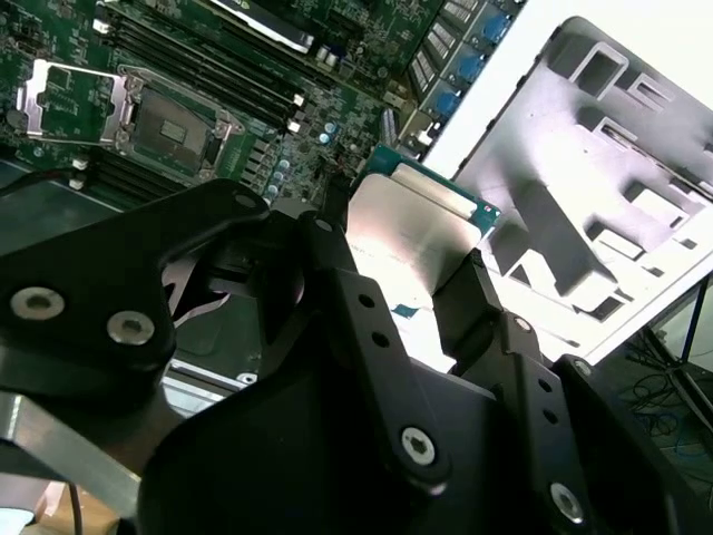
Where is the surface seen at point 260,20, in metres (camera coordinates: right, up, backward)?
(-0.054, 0.140, -0.250)

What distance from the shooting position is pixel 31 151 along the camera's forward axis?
0.372 metres

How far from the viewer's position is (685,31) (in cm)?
32.0

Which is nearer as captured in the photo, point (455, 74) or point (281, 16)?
point (455, 74)

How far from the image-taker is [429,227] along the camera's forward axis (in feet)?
0.477

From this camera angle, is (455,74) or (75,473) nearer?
(75,473)

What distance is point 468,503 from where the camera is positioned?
0.066m

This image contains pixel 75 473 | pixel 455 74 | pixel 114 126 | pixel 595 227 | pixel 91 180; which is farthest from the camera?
pixel 595 227

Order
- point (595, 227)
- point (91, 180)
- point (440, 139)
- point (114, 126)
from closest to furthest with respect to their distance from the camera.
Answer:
point (440, 139), point (114, 126), point (91, 180), point (595, 227)

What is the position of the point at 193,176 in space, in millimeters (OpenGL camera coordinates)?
(-140, 77, -379)

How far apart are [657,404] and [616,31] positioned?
188.4 cm

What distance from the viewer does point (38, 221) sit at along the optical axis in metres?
0.343

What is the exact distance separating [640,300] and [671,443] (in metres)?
1.889

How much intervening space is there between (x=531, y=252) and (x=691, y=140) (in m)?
0.158

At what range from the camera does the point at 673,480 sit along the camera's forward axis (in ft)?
0.281

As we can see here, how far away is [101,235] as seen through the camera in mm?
80

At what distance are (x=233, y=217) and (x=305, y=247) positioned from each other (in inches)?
0.71

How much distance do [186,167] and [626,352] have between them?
67.78 inches

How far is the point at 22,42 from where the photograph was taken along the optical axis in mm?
316

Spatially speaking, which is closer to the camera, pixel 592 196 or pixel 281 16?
pixel 281 16

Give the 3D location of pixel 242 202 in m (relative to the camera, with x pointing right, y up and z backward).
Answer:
(-0.028, 0.016, -0.109)

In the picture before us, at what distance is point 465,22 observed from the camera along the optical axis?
231mm

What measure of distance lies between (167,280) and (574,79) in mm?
323
